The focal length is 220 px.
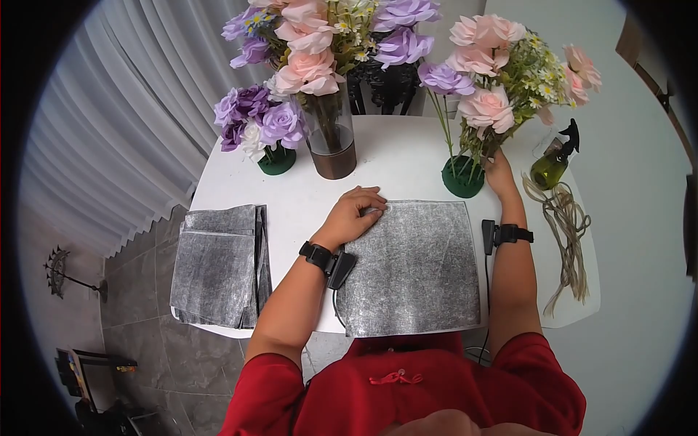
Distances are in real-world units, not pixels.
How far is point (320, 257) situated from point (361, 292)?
0.325 feet

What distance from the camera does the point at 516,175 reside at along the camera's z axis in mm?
482

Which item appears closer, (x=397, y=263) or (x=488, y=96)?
(x=488, y=96)

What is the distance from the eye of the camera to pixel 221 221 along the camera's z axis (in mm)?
468

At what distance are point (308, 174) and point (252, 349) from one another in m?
0.389

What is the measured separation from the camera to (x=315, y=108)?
328 millimetres

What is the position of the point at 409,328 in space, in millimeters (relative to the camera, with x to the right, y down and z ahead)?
(92, 190, 372)

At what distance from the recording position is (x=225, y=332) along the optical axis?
0.373 m

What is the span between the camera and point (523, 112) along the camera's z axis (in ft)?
0.746

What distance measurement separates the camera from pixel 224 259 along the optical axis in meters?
0.433

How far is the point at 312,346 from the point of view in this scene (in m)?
1.018

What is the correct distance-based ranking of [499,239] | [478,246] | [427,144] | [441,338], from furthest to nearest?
[427,144], [441,338], [478,246], [499,239]

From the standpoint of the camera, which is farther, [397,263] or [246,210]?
[246,210]

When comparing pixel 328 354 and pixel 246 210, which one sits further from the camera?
pixel 328 354

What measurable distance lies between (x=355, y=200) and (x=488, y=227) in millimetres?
268

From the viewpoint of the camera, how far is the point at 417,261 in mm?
420

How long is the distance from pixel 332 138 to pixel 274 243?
250 millimetres

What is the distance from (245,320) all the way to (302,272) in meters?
0.179

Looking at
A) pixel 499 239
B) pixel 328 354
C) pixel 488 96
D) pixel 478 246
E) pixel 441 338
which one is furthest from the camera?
pixel 328 354

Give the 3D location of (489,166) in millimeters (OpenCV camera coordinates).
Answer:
(257, -116, 378)

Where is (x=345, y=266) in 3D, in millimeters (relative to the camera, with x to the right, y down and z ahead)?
(-26, 73, 399)

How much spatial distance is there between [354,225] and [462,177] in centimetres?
25.6

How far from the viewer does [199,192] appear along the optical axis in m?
0.524
